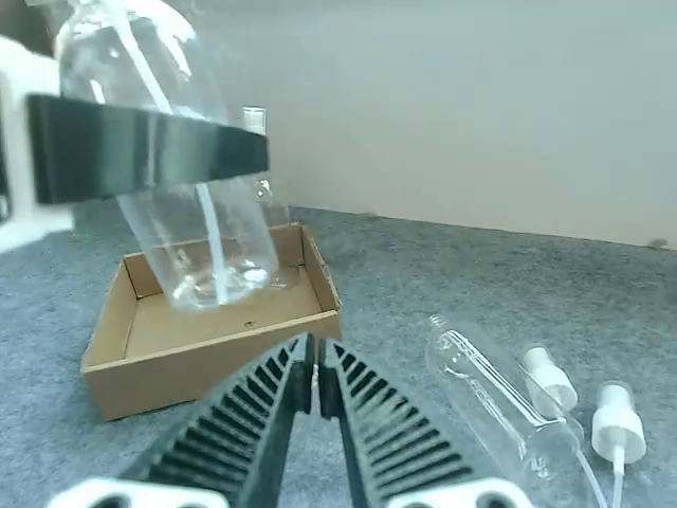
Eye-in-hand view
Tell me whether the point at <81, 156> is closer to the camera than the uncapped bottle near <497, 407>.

yes

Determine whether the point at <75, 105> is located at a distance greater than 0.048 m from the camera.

yes

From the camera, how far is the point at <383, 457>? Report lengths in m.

The depth is 0.087 m.

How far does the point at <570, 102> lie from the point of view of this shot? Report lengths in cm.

About 38.2 cm from the camera.

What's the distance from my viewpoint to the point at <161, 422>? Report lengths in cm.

Looks like 28.4 cm.

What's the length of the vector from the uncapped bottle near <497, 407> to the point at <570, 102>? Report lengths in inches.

They're about 10.0 in apart.

